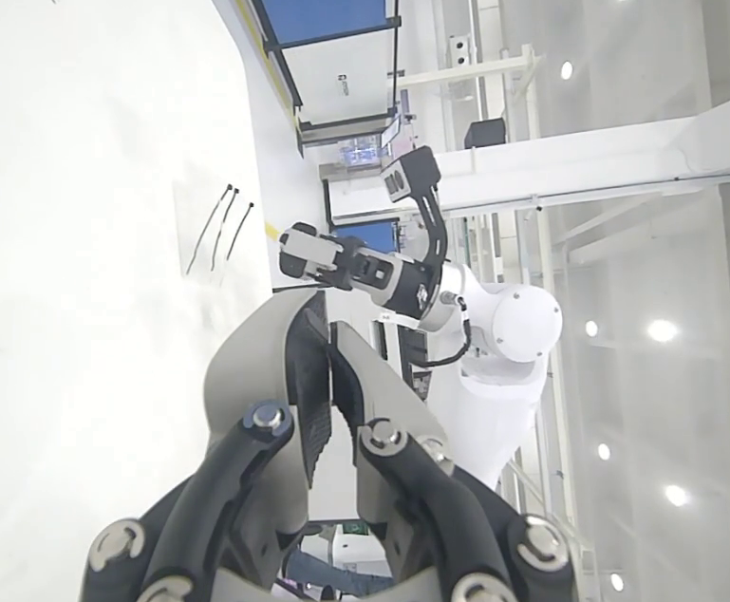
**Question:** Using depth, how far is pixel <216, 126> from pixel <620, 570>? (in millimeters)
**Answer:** about 5400 millimeters

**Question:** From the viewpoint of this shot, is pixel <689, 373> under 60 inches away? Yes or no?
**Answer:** no

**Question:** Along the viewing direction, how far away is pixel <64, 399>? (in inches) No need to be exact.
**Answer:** about 9 inches

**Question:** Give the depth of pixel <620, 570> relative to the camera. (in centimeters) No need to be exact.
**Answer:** about 432 centimeters

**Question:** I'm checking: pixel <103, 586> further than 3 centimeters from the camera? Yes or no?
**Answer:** yes

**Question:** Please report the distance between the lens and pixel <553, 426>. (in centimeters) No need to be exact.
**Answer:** about 472 centimeters

